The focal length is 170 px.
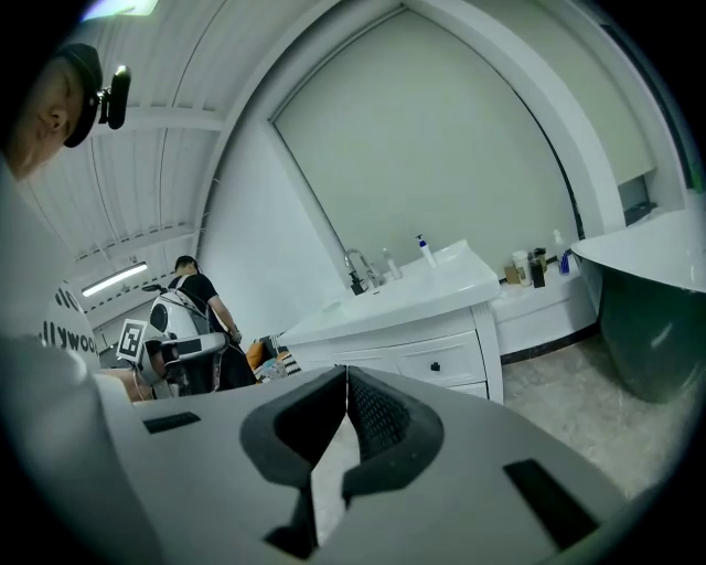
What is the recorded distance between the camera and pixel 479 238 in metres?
0.80

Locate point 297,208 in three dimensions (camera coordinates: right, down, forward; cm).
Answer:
(-38.4, -53.6, 109.0)

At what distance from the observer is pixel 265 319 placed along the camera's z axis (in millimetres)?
1863

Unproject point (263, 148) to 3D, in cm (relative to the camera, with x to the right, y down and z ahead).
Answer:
(-73.2, -112.1, 105.9)

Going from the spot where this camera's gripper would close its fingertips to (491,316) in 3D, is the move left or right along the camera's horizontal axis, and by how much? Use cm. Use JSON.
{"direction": "right", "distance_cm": 36.9}

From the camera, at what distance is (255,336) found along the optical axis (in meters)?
2.22

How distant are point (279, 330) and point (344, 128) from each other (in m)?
1.97

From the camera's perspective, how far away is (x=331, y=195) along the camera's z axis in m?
1.11

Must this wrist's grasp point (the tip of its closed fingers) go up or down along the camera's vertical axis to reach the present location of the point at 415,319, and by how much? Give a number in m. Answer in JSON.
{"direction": "down", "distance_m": 0.043}

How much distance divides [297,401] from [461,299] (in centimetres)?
40.4

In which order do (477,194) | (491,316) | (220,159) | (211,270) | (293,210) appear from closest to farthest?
(491,316) < (477,194) < (293,210) < (220,159) < (211,270)

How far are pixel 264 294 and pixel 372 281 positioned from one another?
1.30 m

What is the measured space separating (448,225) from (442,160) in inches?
14.61

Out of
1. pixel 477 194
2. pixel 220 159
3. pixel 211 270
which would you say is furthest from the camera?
pixel 211 270

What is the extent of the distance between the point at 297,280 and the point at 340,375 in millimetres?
1314

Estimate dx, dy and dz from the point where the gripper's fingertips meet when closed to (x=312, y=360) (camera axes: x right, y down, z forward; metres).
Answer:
(-0.197, 0.349, 0.711)

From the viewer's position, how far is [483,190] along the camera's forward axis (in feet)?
2.27

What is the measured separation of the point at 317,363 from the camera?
807 millimetres

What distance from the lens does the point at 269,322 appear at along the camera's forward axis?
1.84 m

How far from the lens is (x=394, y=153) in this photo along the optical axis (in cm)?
82.9

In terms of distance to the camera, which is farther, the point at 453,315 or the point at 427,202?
the point at 427,202

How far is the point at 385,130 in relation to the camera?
788 mm

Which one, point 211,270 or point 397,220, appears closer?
point 397,220

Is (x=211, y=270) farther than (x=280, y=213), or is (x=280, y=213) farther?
(x=211, y=270)

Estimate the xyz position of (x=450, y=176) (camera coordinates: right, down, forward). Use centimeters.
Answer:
(54.5, -59.3, 74.5)

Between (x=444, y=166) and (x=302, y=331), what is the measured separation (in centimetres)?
113.9

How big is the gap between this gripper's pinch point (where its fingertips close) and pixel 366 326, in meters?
0.42
